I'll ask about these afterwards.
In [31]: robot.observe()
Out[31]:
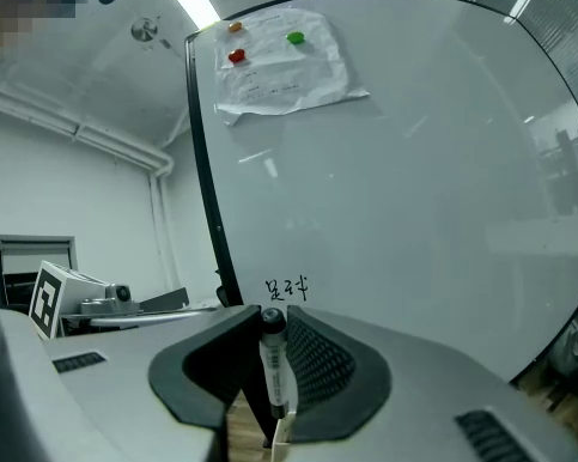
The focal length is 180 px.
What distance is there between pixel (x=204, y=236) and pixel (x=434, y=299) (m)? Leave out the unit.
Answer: 2.5
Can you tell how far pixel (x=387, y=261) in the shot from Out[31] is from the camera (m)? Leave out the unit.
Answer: 0.2
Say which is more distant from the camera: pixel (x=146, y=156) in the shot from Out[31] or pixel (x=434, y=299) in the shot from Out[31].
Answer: pixel (x=146, y=156) in the shot from Out[31]
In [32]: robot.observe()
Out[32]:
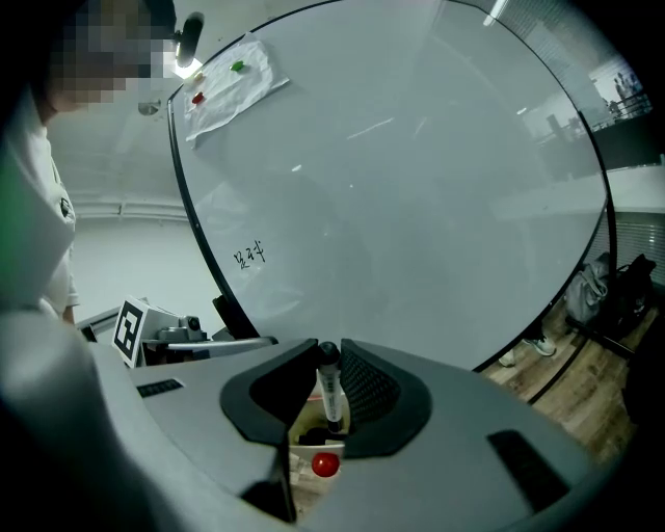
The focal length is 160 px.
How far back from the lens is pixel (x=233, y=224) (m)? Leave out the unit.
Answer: 0.2
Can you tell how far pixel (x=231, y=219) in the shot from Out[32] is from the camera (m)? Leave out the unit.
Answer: 0.2
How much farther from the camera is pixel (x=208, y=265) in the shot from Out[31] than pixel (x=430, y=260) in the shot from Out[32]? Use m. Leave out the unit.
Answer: 2.1
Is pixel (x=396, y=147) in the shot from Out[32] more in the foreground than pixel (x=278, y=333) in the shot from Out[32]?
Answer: Yes.
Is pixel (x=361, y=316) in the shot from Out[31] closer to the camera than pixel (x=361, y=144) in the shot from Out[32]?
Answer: No.
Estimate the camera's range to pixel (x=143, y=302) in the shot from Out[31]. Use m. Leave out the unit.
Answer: 1.5
